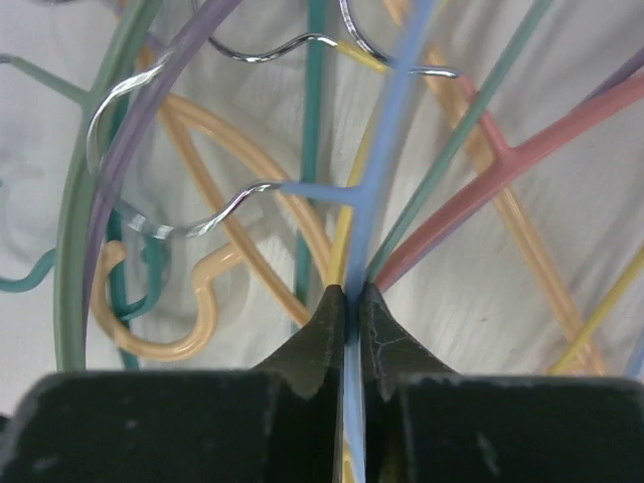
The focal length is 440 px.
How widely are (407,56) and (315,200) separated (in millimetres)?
70

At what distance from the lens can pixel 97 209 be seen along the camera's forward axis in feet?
0.617

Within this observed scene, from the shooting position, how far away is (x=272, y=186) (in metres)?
0.193

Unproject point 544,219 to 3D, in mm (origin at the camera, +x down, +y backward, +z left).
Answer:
(-9, -175, -94)

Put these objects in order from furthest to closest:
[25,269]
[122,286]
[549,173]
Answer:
[25,269]
[122,286]
[549,173]

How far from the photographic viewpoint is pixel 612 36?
15.0 centimetres

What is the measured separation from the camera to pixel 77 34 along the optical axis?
0.204 meters

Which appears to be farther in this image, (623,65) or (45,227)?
(45,227)

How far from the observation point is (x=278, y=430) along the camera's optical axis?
35 millimetres

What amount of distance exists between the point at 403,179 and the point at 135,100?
11.3 cm

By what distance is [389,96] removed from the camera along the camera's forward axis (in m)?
0.174

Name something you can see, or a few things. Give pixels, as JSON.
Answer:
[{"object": "blue hanger", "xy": [363, 216]}]

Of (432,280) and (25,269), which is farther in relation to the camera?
(25,269)

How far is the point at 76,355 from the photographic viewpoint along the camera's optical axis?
19.4 cm

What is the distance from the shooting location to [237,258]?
0.680ft

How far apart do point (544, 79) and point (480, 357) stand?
12.5 centimetres

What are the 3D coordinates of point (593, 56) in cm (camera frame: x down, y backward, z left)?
(-6.9, -15.4, -10.1)

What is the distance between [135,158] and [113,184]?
0.027 meters
